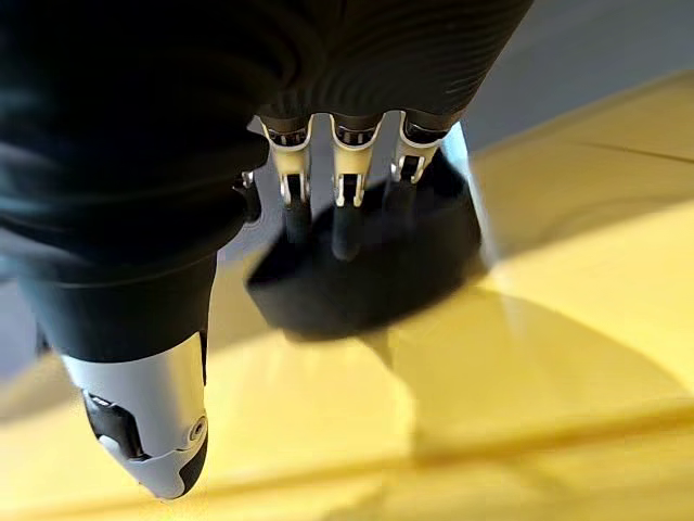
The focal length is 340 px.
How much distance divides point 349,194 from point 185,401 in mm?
129

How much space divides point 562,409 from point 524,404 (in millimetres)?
11

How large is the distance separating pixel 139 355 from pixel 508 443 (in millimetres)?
106

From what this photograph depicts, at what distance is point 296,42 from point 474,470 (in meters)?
0.118

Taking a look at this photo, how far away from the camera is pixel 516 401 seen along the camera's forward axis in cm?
11.7

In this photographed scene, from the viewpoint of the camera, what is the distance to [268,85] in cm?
5.2

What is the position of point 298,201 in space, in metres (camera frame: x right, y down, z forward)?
(-0.017, -0.040, 0.179)

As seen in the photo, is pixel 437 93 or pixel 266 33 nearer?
pixel 266 33

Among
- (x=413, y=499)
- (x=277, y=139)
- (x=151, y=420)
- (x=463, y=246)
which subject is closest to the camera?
(x=151, y=420)

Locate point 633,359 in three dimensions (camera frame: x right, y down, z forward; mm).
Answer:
(98, 27, 110)

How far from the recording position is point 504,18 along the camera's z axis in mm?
67

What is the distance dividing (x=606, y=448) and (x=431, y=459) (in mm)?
49

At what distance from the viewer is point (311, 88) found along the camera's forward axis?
0.073m

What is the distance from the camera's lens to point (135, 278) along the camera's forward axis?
0.050m

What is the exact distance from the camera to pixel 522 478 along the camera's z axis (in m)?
0.096

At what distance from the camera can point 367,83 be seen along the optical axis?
75 mm

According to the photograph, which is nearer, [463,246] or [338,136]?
[338,136]

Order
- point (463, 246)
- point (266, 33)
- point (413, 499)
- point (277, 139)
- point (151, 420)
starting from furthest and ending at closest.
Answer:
point (463, 246)
point (277, 139)
point (413, 499)
point (151, 420)
point (266, 33)

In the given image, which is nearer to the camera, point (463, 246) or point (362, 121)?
point (362, 121)

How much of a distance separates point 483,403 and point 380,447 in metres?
0.040

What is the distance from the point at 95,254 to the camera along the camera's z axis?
0.149 feet

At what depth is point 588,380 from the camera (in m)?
0.111

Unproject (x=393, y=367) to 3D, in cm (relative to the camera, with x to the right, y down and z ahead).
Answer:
(2.9, 4.2, 15.8)
